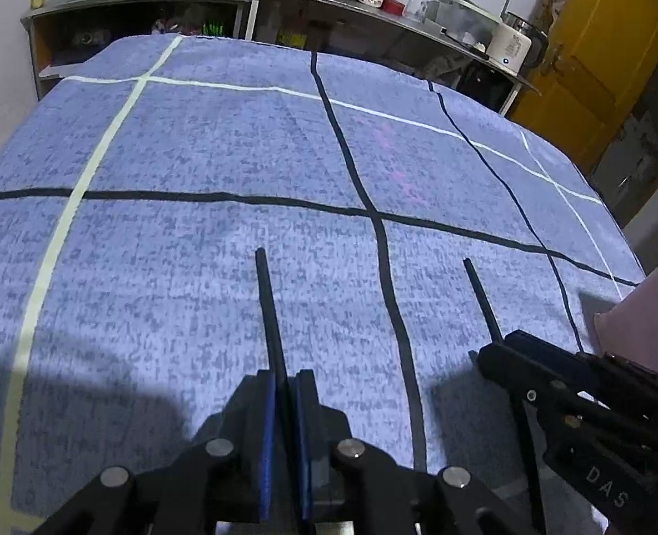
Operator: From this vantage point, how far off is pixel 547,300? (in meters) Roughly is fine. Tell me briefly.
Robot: 0.21 m or so.
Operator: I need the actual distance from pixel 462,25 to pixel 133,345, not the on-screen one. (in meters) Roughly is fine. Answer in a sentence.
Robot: It comes to 1.53 m.
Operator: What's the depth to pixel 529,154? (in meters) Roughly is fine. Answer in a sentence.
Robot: It's about 0.41 m away.
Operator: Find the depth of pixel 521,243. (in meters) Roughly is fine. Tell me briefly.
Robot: Around 0.24 m.
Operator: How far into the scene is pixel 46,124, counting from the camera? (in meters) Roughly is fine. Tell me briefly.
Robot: Approximately 0.17 m.
